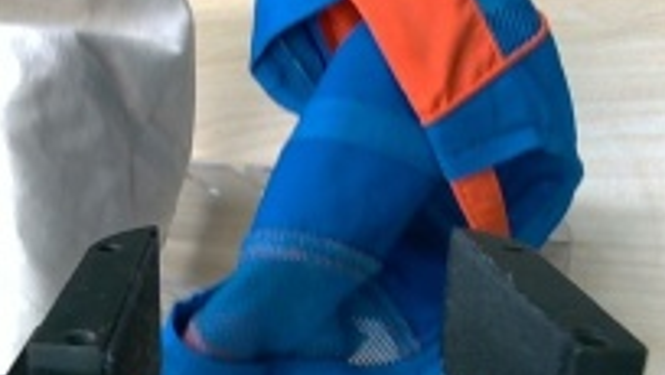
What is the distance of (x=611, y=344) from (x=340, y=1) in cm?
18.1

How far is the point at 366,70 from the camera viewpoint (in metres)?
0.215

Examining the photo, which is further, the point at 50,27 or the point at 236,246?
the point at 236,246

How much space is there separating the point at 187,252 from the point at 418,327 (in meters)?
0.210

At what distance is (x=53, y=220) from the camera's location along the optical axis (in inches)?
9.64

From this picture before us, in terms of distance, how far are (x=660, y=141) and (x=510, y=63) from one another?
0.478 ft

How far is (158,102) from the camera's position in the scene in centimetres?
28.6

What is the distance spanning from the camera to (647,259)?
31.7cm

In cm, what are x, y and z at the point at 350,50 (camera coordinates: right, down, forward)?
(0.5, -4.1, 22.0)

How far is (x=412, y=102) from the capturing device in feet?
0.692

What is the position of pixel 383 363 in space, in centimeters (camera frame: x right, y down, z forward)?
(1.8, 6.3, 25.4)

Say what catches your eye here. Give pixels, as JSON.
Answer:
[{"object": "orange band", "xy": [480, 200]}]

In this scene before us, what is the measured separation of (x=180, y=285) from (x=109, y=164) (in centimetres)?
17.7

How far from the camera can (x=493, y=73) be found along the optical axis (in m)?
0.218

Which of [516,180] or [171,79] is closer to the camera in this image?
[516,180]

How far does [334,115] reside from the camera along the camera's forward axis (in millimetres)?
211

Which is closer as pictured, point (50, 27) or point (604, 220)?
point (50, 27)

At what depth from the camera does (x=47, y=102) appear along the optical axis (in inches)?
9.42
